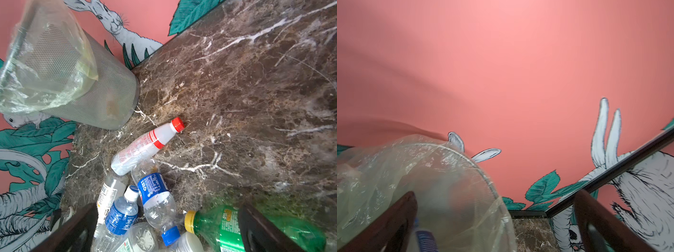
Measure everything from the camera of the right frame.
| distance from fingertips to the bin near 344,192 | 19.2 cm |
